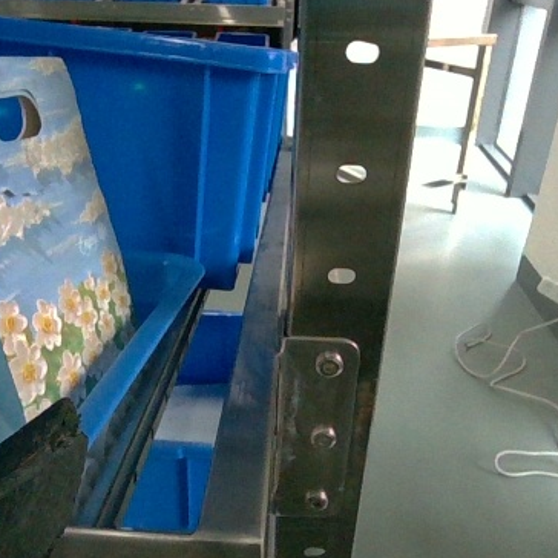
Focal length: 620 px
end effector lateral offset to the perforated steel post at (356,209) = 0.7 in right
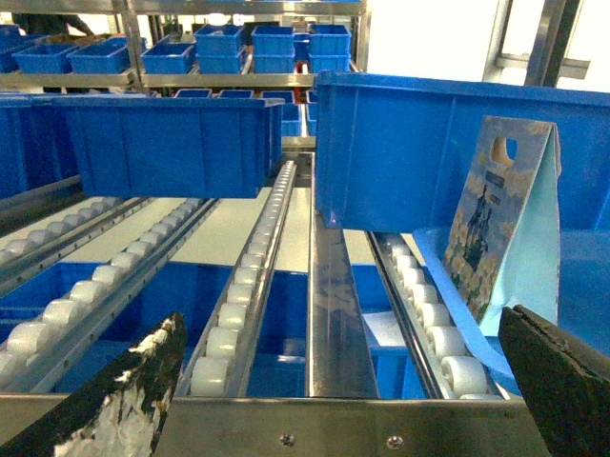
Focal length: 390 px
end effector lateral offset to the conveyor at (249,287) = 2.8 in left
